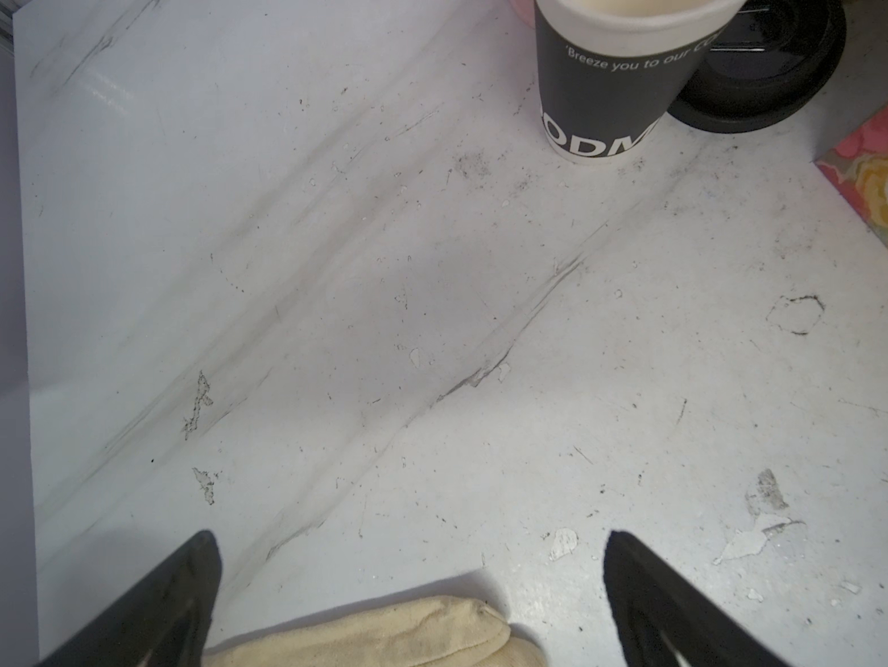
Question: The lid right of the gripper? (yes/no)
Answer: Yes

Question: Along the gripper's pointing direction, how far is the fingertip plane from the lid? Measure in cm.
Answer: 17.4 centimeters

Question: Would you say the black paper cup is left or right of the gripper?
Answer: Right

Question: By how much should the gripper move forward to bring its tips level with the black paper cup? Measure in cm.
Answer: 11.2 centimeters

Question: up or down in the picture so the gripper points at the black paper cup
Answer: Up

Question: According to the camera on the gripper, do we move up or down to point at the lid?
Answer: Up

